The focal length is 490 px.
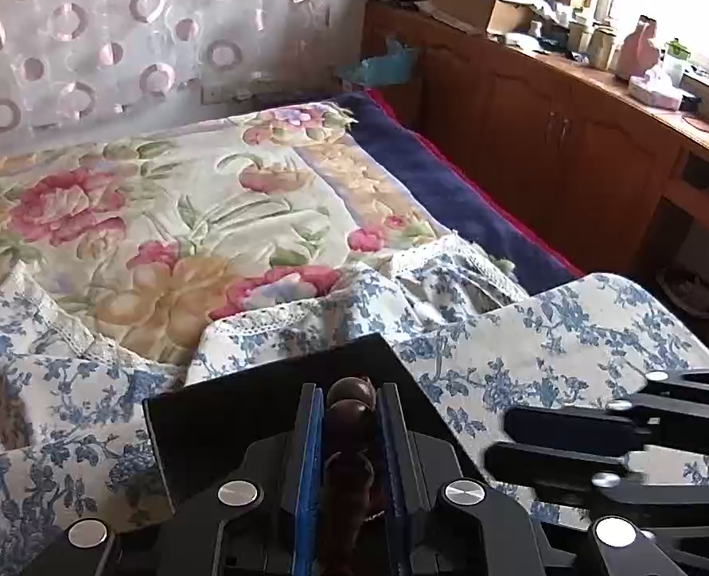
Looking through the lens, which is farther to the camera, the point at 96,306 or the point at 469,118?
the point at 469,118

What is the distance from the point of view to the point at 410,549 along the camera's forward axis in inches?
2.78

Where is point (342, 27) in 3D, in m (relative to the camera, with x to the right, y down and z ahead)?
(-0.051, -1.152, 1.952)

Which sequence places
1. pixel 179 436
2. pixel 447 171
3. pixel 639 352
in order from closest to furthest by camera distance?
pixel 179 436 < pixel 639 352 < pixel 447 171

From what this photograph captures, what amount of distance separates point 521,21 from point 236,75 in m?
1.158

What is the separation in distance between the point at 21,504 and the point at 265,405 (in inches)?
6.06

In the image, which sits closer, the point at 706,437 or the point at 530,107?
the point at 706,437

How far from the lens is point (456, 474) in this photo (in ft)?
0.284

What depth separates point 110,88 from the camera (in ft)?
5.353

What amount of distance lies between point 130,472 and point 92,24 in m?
1.823

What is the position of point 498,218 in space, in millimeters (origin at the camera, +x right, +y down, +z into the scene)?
(308, -148, 1011)

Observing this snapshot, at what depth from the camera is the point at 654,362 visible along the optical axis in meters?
0.341

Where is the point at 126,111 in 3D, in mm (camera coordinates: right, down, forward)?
(-917, -706, 1731)

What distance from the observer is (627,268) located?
1.292 meters

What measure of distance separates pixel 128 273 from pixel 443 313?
20.46 inches

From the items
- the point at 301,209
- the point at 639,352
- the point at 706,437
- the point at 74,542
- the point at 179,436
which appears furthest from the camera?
the point at 301,209

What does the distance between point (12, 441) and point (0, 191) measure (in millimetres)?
743

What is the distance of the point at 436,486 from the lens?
0.083 m

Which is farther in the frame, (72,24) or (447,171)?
(72,24)

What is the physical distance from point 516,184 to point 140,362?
135.7 centimetres

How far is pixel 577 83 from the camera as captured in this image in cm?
124.4

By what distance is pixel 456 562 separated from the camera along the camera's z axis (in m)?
0.067

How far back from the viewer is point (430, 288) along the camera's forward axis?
791 millimetres
